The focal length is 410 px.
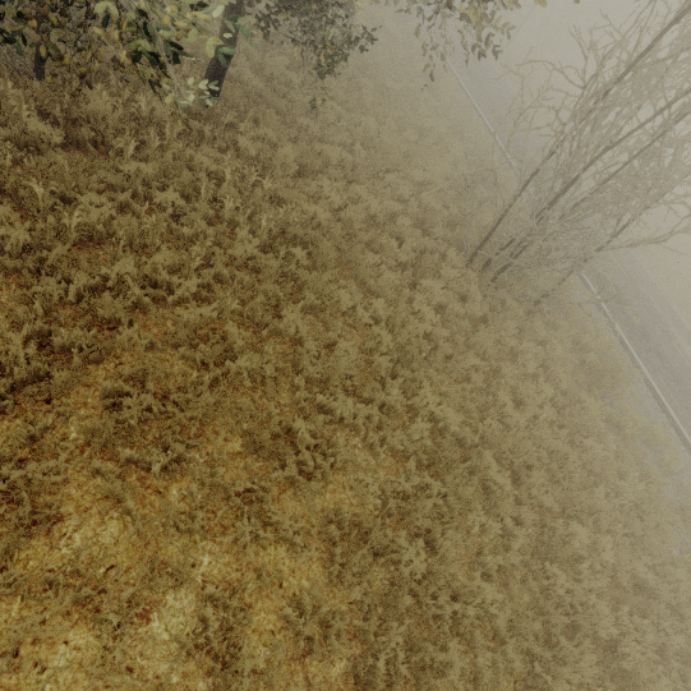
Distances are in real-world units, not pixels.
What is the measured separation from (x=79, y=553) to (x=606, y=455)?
1058cm

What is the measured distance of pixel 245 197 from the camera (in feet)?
28.6

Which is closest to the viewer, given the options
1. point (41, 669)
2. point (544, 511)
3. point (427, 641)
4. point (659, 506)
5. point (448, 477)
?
point (41, 669)

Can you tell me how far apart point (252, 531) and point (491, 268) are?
9.66m

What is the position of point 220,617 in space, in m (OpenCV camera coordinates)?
(-1.38, 3.02, 4.51)

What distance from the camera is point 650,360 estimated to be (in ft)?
44.3

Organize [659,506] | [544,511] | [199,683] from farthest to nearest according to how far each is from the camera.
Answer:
[659,506]
[544,511]
[199,683]

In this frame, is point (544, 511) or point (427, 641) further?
point (544, 511)

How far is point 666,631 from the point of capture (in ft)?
23.8

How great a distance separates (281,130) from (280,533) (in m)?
9.09

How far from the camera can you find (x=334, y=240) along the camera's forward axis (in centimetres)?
880

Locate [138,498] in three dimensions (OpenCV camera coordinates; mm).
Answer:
(-2402, 1792, 4815)

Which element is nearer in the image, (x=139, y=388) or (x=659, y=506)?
(x=139, y=388)

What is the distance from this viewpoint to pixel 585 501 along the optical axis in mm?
7662

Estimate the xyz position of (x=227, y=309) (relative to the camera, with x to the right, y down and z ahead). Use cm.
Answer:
(-181, -55, 644)

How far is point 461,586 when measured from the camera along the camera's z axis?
18.7ft

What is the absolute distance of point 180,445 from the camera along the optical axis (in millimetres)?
4904

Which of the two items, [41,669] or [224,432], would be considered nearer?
[41,669]

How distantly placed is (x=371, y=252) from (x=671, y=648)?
31.5 feet

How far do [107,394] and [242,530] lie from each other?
2395 mm

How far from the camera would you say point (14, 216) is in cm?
580

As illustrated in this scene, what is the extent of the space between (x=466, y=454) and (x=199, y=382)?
4.83m

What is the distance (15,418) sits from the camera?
15.5ft
